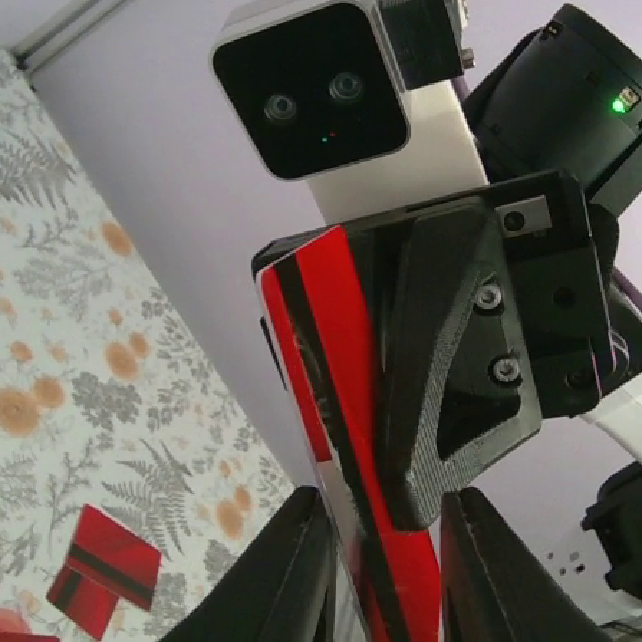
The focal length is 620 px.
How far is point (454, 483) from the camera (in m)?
0.125
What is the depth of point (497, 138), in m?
0.230
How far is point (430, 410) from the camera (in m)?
0.120
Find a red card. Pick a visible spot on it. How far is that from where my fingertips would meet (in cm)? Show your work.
Where the fingertips would meet: pixel (390, 520), depth ≈ 9.5 cm
Red card: pixel (111, 556), depth ≈ 48.3 cm
Forward = object depth − fingertip depth = 48.3 − 9.5 = 38.8 cm
Right of the fingertips ≈ -21.1 cm
Down from the fingertips ≈ 17.0 cm
Total distance = √(forward² + right² + down²) = √(38.8² + (-21.1)² + 17.0²) = 47.3 cm
